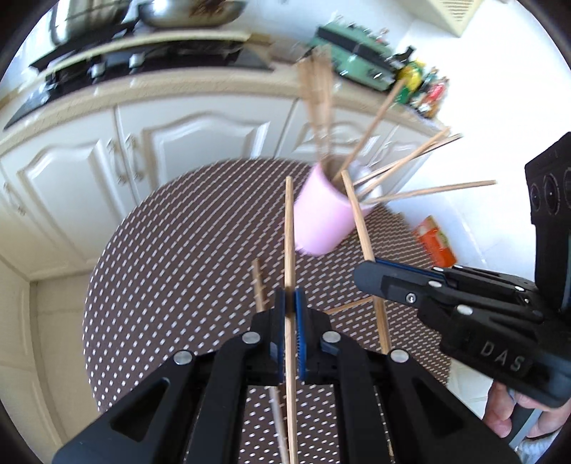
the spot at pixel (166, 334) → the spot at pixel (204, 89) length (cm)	41.6
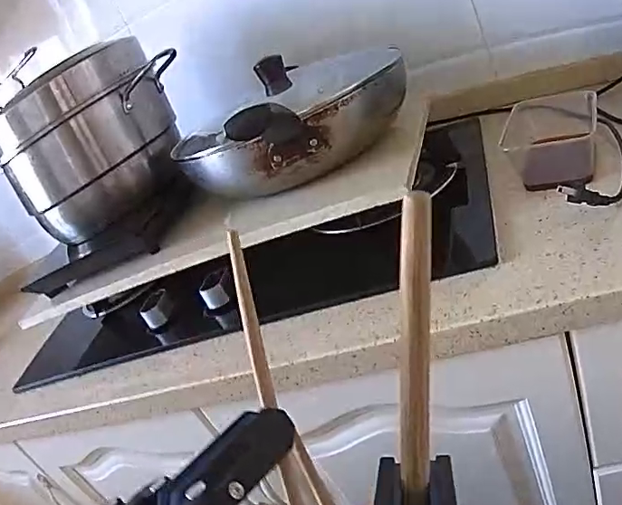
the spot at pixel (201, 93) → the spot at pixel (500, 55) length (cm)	54.3
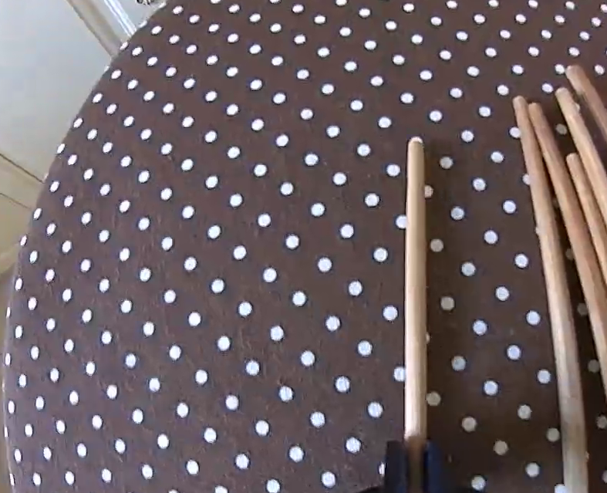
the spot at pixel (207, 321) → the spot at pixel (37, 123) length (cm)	57.7
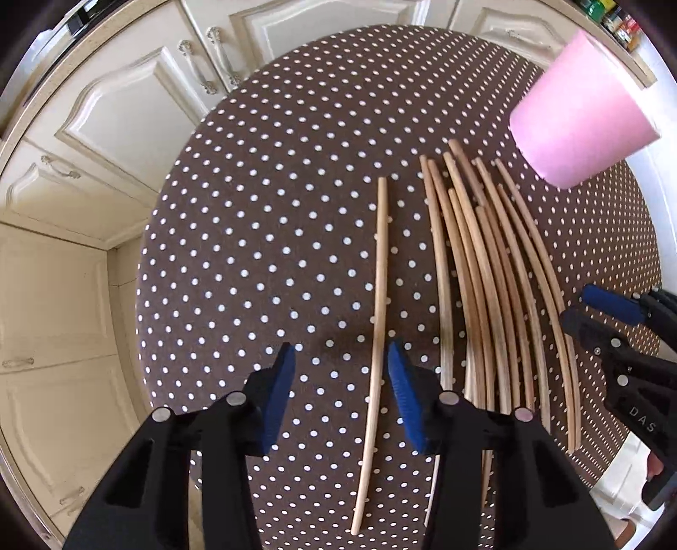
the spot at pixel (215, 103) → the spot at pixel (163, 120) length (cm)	11.3
